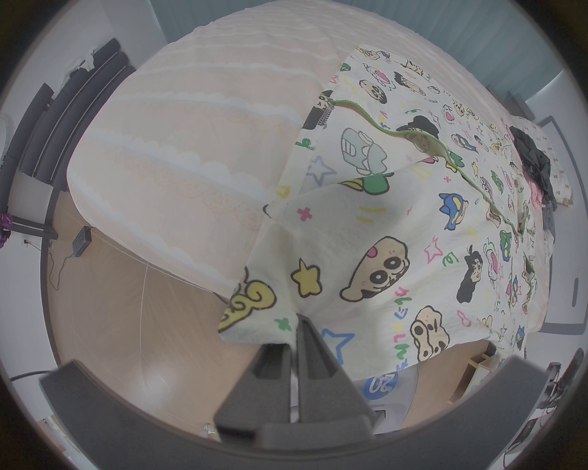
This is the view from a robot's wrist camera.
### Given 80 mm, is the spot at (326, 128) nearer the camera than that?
No

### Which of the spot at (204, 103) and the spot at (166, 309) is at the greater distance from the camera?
spot at (166, 309)

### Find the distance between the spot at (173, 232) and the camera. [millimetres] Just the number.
111

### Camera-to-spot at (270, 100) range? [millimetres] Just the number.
126

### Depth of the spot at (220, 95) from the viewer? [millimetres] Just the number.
125

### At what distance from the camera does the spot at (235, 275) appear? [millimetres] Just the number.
113

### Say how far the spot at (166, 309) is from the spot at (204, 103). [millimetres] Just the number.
564

